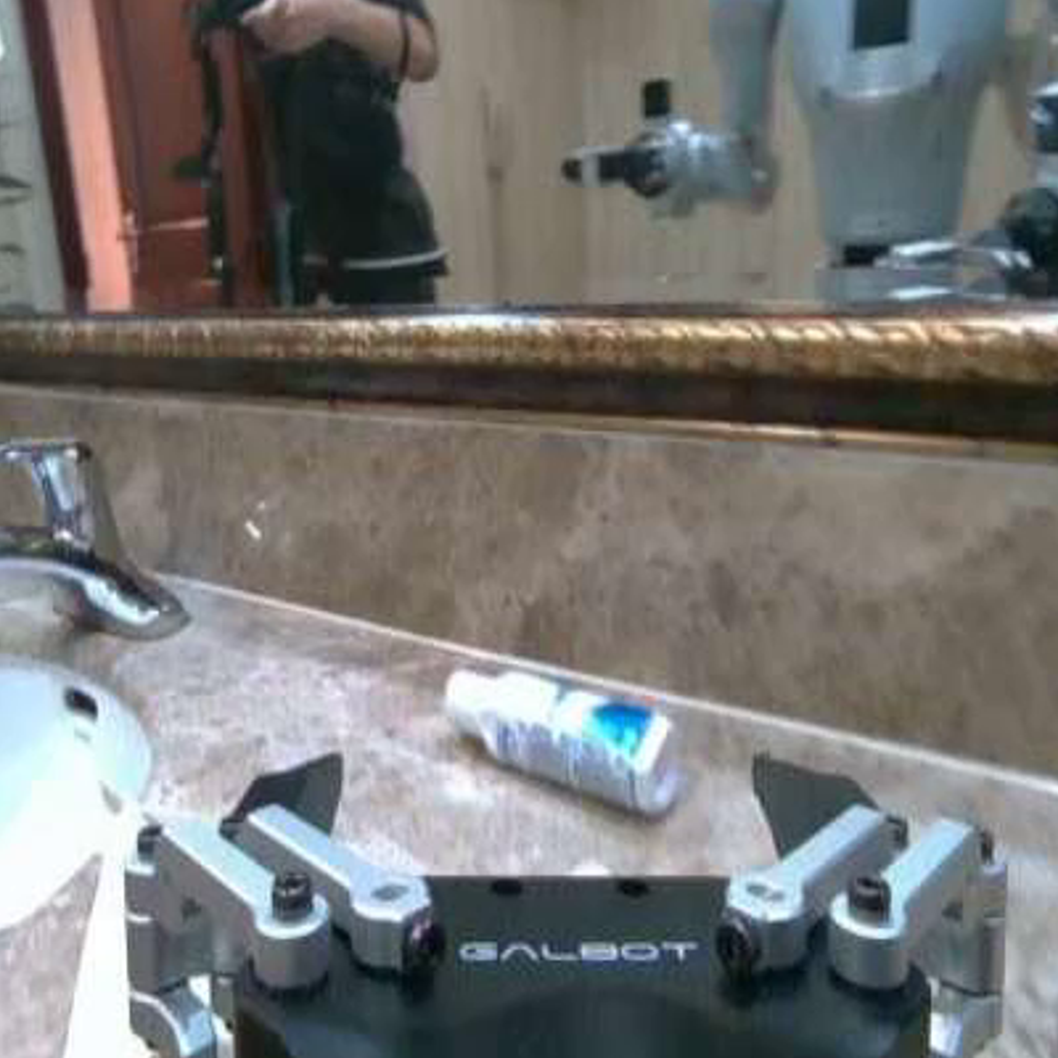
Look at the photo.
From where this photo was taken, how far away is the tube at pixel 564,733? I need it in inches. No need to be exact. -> 18 in.
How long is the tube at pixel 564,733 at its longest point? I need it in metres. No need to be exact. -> 0.14 m.
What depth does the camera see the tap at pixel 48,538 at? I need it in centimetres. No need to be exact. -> 66 cm.
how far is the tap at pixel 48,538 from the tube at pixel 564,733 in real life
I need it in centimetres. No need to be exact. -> 44 cm.
